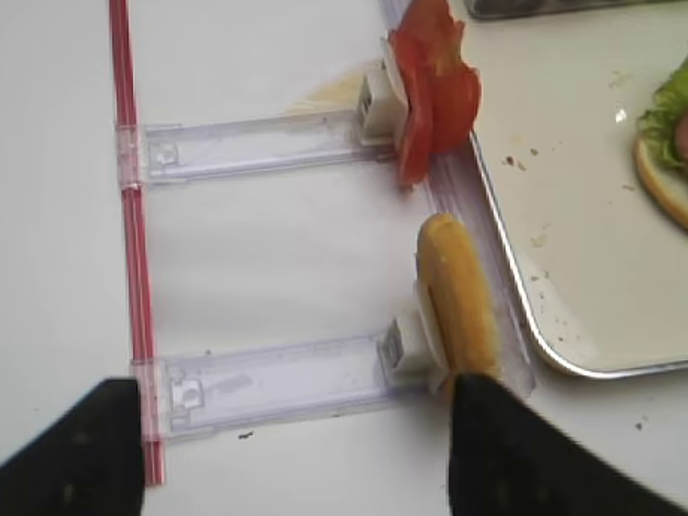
Question: distance camera the spot at 570,187
(Unit: metres)
Answer: 0.413m.

Question: distance camera the spot at 23,240
(Unit: metres)
Answer: 0.374m.

Question: distance camera the spot at 108,171
(Unit: metres)
Answer: 0.396m.

Question: distance camera the spot at 352,389
(Unit: metres)
Answer: 0.354m.

